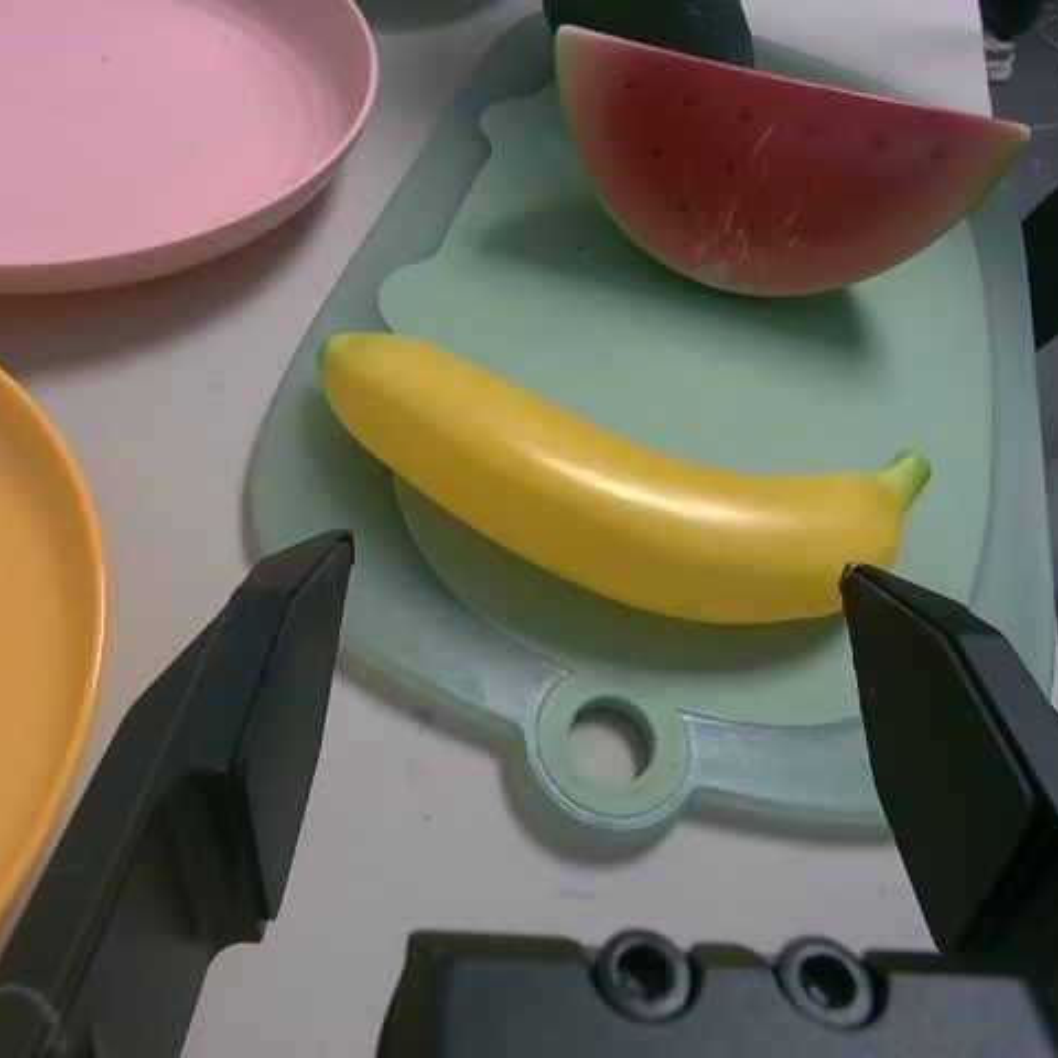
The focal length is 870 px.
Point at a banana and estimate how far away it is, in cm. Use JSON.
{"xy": [613, 497], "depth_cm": 20.1}
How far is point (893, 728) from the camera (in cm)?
10.8
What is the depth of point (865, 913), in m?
0.189
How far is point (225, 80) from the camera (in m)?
0.304
